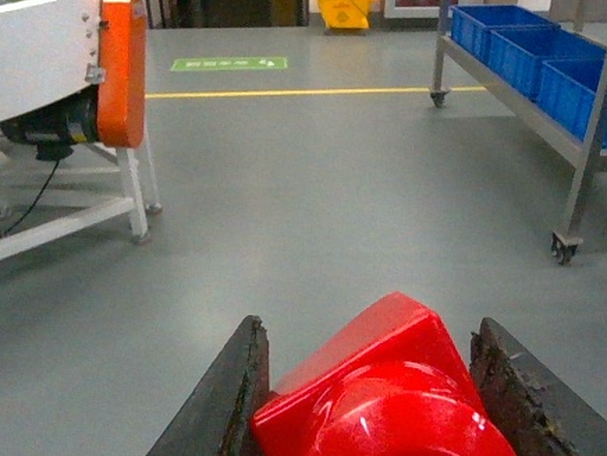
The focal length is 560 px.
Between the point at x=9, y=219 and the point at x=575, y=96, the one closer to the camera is the point at x=575, y=96.
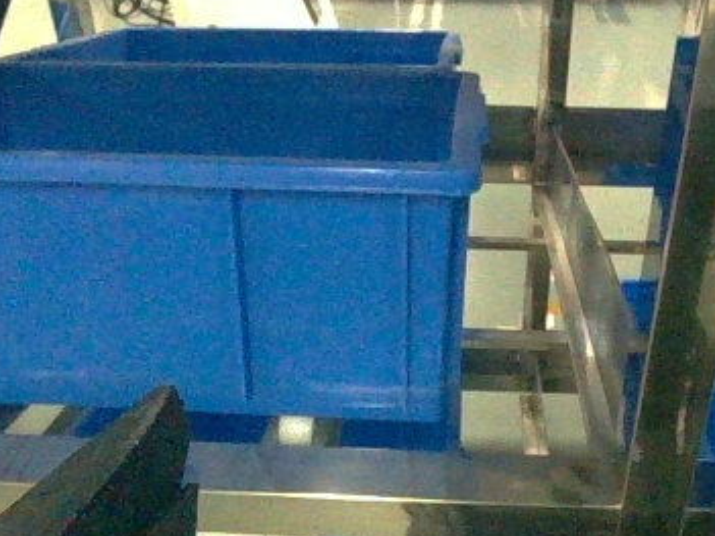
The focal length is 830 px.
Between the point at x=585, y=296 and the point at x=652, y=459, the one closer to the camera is the point at x=652, y=459.
